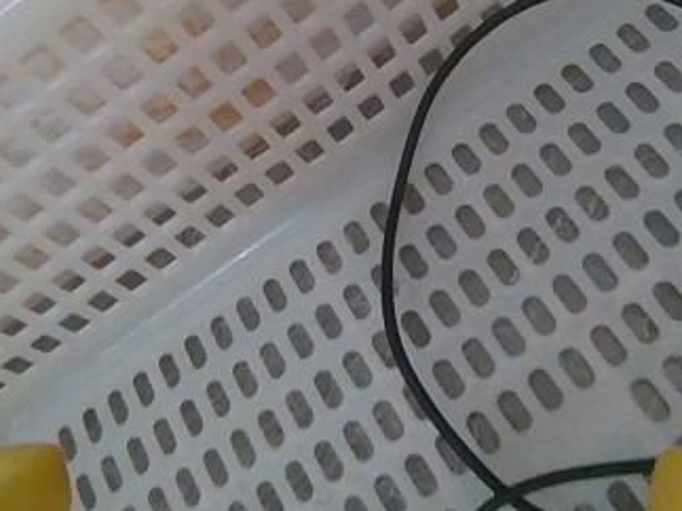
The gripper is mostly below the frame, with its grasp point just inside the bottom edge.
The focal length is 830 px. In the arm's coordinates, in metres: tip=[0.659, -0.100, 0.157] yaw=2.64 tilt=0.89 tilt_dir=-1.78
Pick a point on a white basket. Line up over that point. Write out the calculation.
White basket: at (205, 36)
Where the gripper would land: (525, 499)
Offset right in the picture ≈ -0.056 m
Offset up in the picture ≈ 0.100 m
Picture right, in the arm's axes = (cos(yaw), sin(yaw)) = (cos(2.64), sin(2.64)) = (-0.877, 0.481)
Picture up, in the arm's axes = (-sin(yaw), cos(yaw)) = (-0.481, -0.877)
Move = offset right · picture right + offset up · picture up = -0.056 · (-0.877, 0.481) + 0.100 · (-0.481, -0.877) = (0.001, -0.115) m
Goal = tip + move = (0.659, -0.100) + (0.001, -0.115) = (0.660, -0.215) m
Length of the move = √(0.001² + (-0.115)²) = 0.115 m
Already lined up (within 0.02 m)? 0.115 ≥ 0.02, so no
